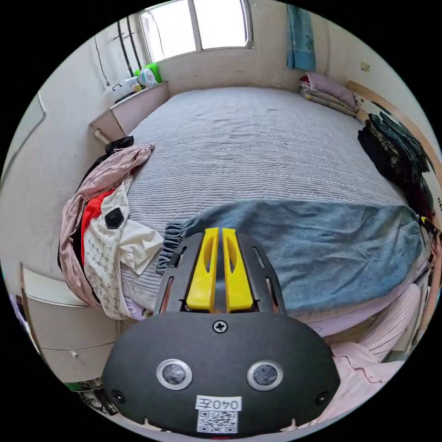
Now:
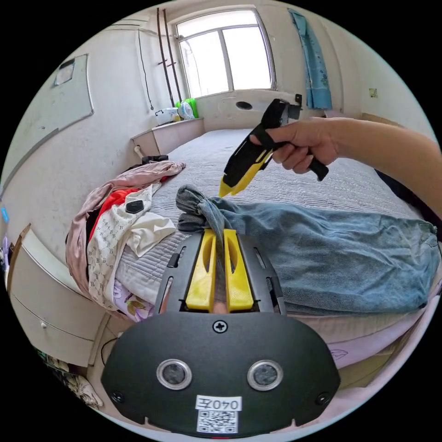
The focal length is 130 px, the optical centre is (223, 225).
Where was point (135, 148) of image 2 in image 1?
[95, 133]
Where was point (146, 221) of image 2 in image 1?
[132, 235]
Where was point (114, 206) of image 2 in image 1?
[93, 220]
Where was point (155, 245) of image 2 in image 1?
[150, 261]
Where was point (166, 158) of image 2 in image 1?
[132, 140]
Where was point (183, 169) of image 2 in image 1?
[152, 151]
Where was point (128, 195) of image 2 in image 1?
[102, 203]
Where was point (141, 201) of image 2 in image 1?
[118, 210]
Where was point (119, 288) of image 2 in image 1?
[131, 304]
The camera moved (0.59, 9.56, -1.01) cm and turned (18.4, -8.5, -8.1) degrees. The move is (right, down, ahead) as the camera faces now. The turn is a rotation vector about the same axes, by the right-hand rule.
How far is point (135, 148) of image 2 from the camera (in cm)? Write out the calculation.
Same point in image 1: (95, 133)
Lens distortion: too large to triangulate
Depth by eye ≈ 97.7 cm
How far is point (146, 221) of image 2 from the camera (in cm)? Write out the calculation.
Same point in image 1: (132, 235)
Lens distortion: too large to triangulate
Depth by eye ≈ 29.3 cm
